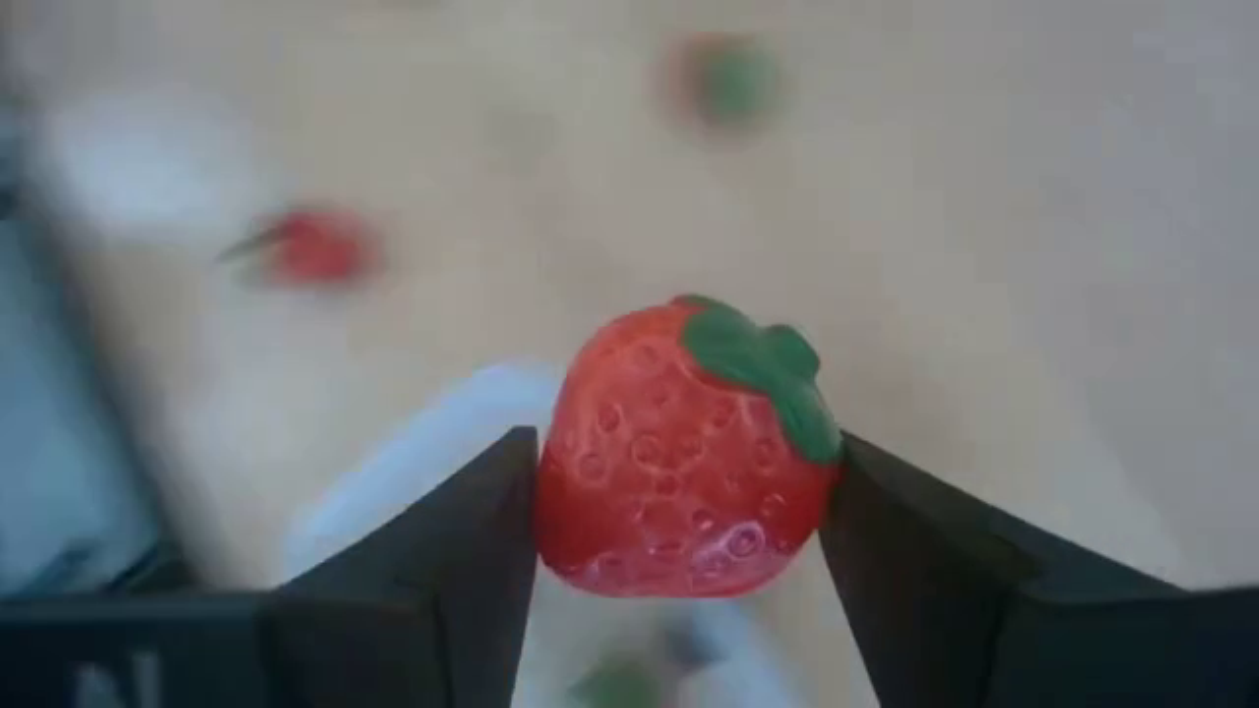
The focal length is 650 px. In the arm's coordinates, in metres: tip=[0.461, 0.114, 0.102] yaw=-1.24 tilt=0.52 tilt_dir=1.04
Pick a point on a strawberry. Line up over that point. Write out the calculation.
Strawberry: at (679, 472)
Spot straight below the gripper: (697, 462)
Gap right in the image ≈ 0.005 m (as if seen from straight overhead; perspective puts the point's pixel left of the landing spot)
Gap up in the image ≈ 0.003 m
Image right, in the arm's axes = (cos(yaw), sin(yaw)) = (cos(-1.24), sin(-1.24)) = (0.325, -0.946)
Image up, in the arm's axes = (-sin(yaw), cos(yaw)) = (0.946, 0.325)
Move = gap right * image right + gap up * image up = 0.005 * (0.325, -0.946) + 0.003 * (0.946, 0.325) = (0.004, -0.004) m
New position = tip + move = (0.461, 0.114) + (0.004, -0.004) = (0.465, 0.110) m
Distance to move = sqrt(0.004^2 + (-0.004)^2) = 0.006 m
Lined up before the move (within 0.02 m)? 0.006 < 0.02, so yes
